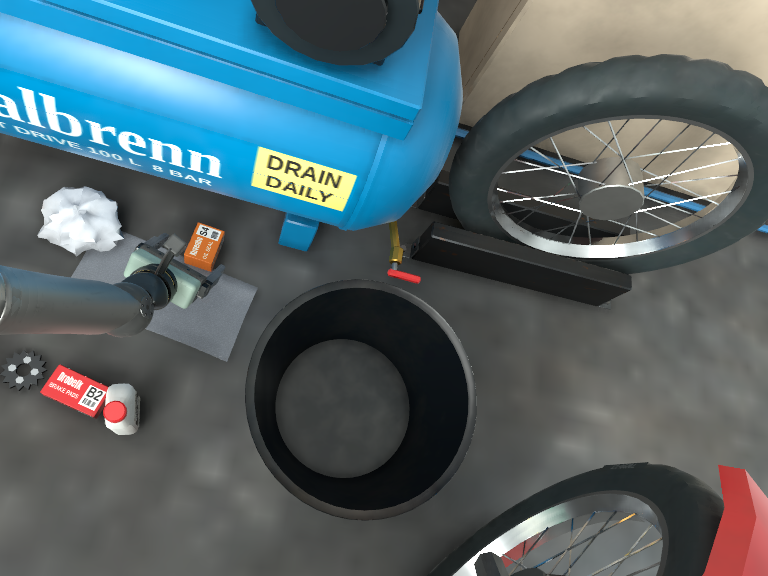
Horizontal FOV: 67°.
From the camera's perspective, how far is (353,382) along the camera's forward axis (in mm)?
1080

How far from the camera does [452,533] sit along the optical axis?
41.20 inches

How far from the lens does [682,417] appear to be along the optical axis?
1.275m

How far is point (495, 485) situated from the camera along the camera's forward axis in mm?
1100

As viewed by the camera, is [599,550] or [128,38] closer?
[128,38]

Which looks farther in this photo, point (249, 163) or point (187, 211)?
point (187, 211)

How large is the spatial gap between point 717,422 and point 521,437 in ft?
1.641

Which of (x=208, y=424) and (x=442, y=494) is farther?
(x=442, y=494)

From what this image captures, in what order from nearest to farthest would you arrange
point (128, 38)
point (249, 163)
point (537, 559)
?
1. point (128, 38)
2. point (249, 163)
3. point (537, 559)

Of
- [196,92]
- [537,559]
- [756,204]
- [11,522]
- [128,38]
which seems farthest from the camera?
[537,559]

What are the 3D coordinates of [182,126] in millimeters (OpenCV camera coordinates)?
(-267, -214, 765)

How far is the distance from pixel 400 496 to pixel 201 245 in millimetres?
556

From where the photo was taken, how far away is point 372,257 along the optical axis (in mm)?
1182

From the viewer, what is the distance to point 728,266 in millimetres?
1466

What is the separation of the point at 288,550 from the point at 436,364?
1.309ft

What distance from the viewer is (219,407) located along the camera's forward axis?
3.284 feet

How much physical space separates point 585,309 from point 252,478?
79.4 cm

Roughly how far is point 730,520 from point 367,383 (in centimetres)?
64.6

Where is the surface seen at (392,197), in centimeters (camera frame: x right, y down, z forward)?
(1.3, -13.5, 86.1)

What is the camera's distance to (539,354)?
1.221 metres

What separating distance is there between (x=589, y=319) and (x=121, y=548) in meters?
1.008

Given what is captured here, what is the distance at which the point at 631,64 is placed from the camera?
2.588 ft

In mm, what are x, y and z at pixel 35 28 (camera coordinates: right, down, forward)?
(-417, -311, 691)
